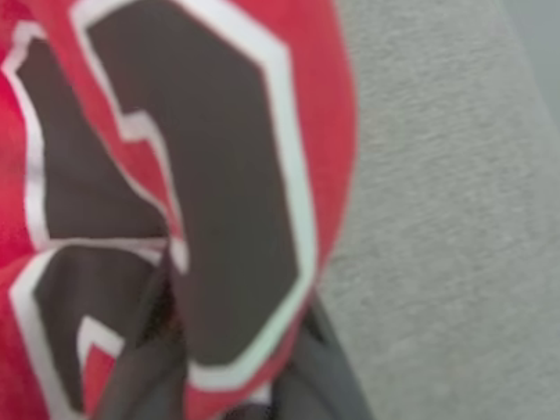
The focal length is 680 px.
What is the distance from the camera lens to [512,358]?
0.19 meters

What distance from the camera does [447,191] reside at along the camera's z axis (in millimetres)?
196

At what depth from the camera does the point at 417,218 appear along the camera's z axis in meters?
0.19

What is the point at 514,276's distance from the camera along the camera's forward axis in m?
0.19

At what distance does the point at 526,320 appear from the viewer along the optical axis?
0.629ft

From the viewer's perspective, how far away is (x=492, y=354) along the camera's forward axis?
187mm

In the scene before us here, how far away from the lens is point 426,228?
191 mm

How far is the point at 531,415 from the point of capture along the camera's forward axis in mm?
185
